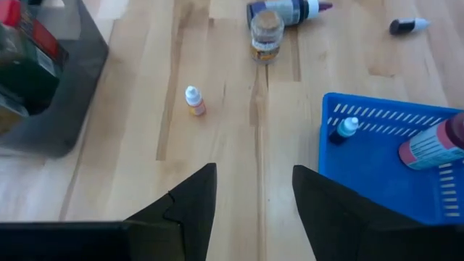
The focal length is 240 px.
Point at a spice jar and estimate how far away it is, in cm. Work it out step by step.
Position in the image: (266, 21)
Opposite edges: (251, 36), (282, 36)
Apparent size = 282 - 251 = 31 px
Real size ≈ 3.7 cm
Distance from the camera = focal length * real size / apparent size = 240 * 3.7 / 31 = 28.6 cm
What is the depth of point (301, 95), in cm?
29.9
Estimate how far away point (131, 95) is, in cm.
30.6
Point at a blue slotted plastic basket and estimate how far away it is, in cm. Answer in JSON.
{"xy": [419, 193], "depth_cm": 24.9}
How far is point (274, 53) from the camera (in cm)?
30.0
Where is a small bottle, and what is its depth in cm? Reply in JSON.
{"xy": [345, 130], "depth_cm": 23.4}
